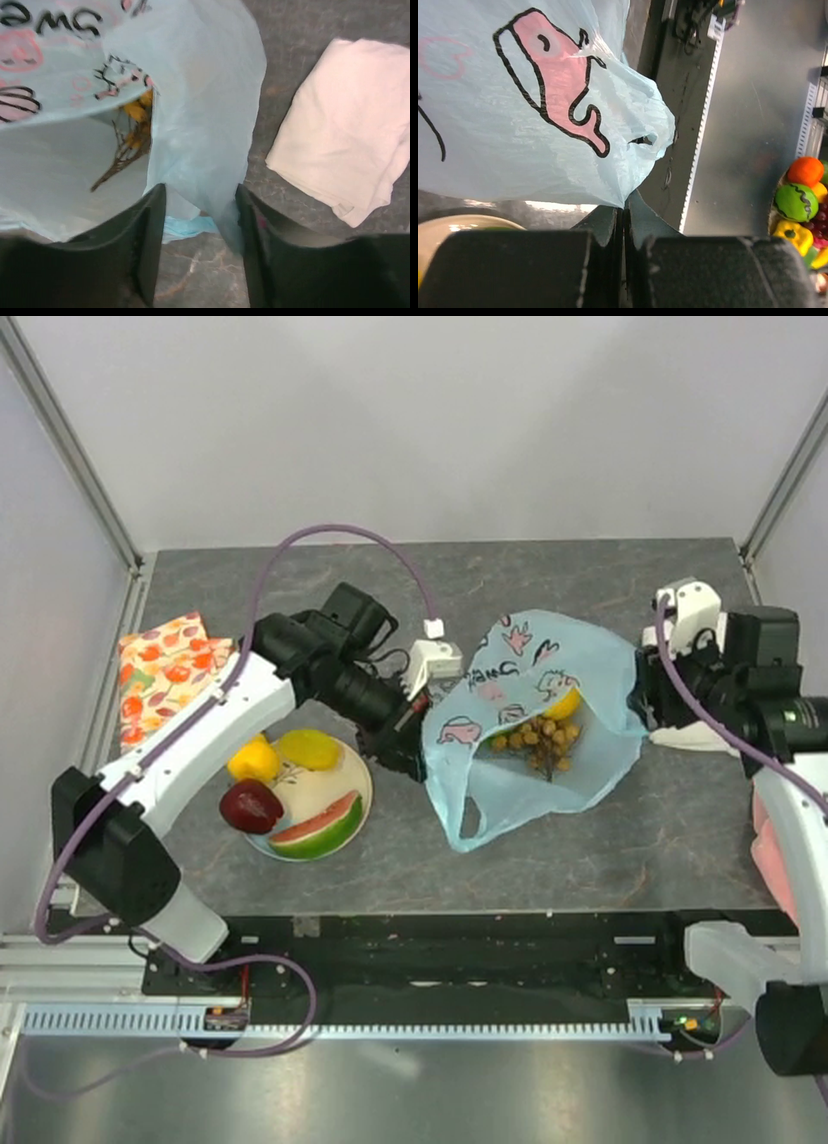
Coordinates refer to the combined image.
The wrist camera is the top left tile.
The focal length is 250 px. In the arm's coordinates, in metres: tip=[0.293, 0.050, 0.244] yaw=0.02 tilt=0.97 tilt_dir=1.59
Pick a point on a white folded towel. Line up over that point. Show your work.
White folded towel: pixel (340, 122)
Going straight down, the gripper lands at: (200, 189)
Offset right in the image ~ 0.197 m
Offset up in the image ~ 0.085 m
Image right, in the arm's axes = (cos(yaw), sin(yaw)) = (cos(0.02), sin(0.02)) = (1.000, 0.020)
Image up, in the arm's axes = (-sin(yaw), cos(yaw)) = (-0.020, 1.000)
Move = offset right * image right + offset up * image up = 0.197 * (1.000, 0.020) + 0.085 * (-0.020, 1.000) = (0.195, 0.089) m
Target = tip + move = (0.293, 0.050) + (0.195, 0.089) = (0.488, 0.139) m
Distance to move = sqrt(0.195**2 + 0.089**2) = 0.214 m
Lined up to begin with (within 0.02 m)? 0.214 >= 0.02, so no
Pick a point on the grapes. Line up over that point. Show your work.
Grapes: pixel (131, 139)
Going straight down, the gripper lands at: (200, 189)
Offset right in the image ~ -0.104 m
Offset up in the image ~ 0.068 m
Image right, in the arm's axes = (cos(yaw), sin(yaw)) = (cos(0.02), sin(0.02)) = (1.000, 0.020)
Image up, in the arm's axes = (-sin(yaw), cos(yaw)) = (-0.020, 1.000)
Move = offset right * image right + offset up * image up = -0.104 * (1.000, 0.020) + 0.068 * (-0.020, 1.000) = (-0.105, 0.066) m
Target = tip + move = (0.293, 0.050) + (-0.105, 0.066) = (0.188, 0.116) m
Distance to move = sqrt((-0.105)**2 + 0.066**2) = 0.124 m
Lined up to begin with (within 0.02 m)? 0.124 >= 0.02, so no
